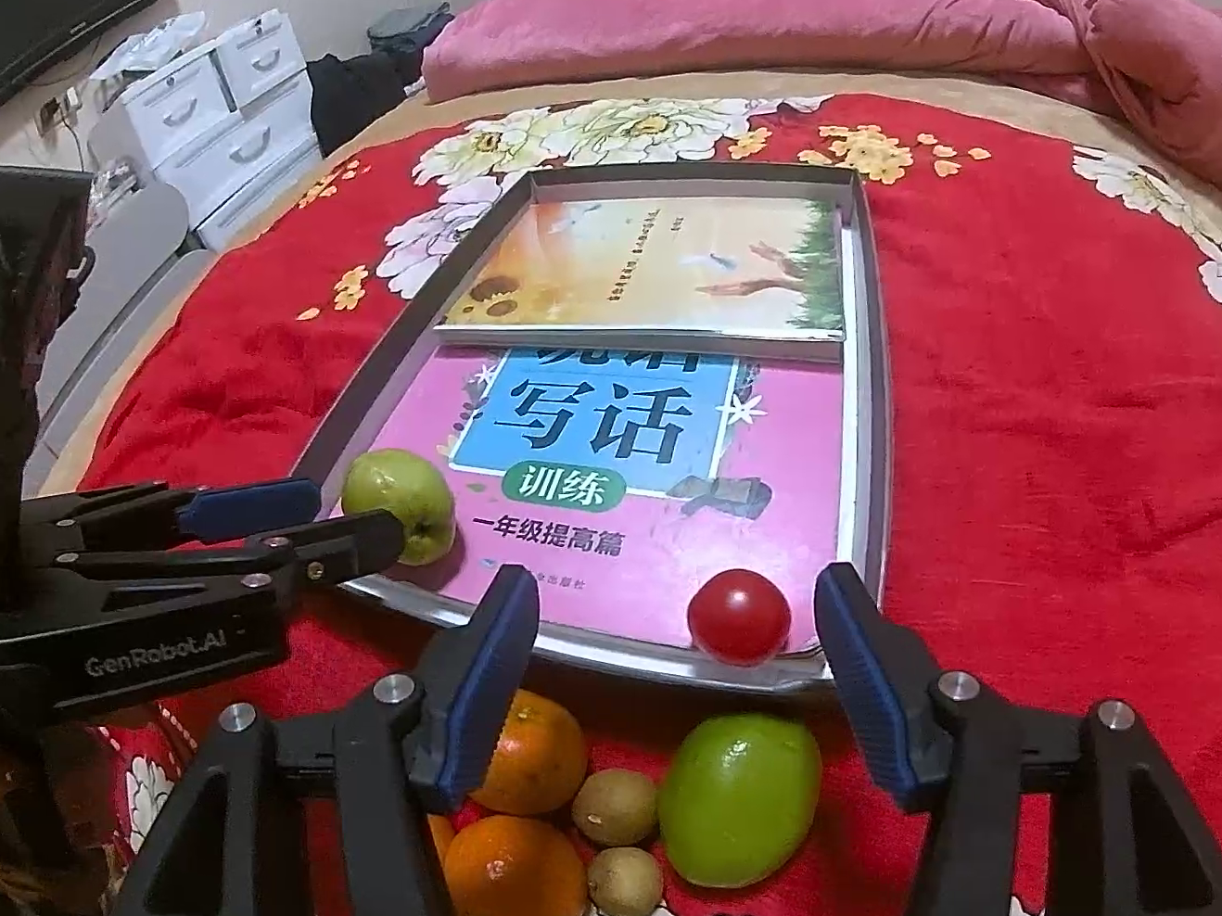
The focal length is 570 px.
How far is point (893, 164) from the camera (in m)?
0.348
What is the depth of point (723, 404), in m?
0.237
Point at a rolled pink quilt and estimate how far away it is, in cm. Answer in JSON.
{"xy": [872, 10], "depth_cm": 52.0}
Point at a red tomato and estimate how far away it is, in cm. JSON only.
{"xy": [740, 615], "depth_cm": 15.3}
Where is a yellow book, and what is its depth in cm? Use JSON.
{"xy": [660, 278], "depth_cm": 28.8}
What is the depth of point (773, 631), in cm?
15.2
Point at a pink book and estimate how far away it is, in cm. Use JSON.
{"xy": [650, 445], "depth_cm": 22.7}
